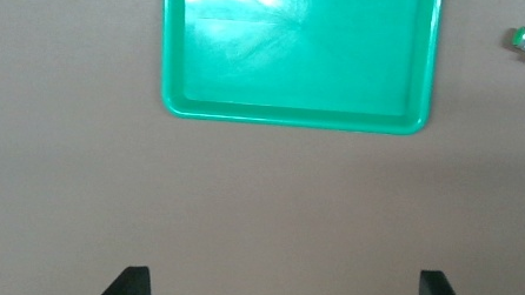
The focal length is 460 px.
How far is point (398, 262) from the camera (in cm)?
64.0
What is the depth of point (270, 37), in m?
0.584
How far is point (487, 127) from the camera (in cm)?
60.1
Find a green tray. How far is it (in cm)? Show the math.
Location: (301, 19)
Edge pixels: (163, 12), (437, 30)
Span in pixels = √((437 - 163)² + (30 - 12)²) = 275 px
Actual span ≈ 33.6 cm
Depth = focal length · actual span / span in pixels = 460 · 33.6 / 275 = 56.2 cm
